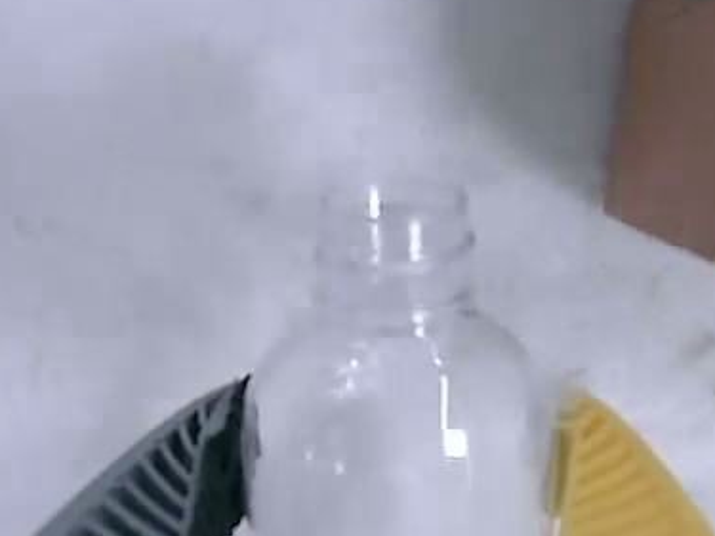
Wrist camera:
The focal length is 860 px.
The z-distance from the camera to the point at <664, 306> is 6.1 inches.
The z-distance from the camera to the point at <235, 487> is 4.6 inches.
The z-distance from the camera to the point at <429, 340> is 5.1 inches.
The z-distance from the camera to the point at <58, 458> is 6.3 inches.
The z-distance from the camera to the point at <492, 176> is 5.9 inches.
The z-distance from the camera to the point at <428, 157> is 5.9 inches.
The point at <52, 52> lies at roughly 5.7 inches from the camera.
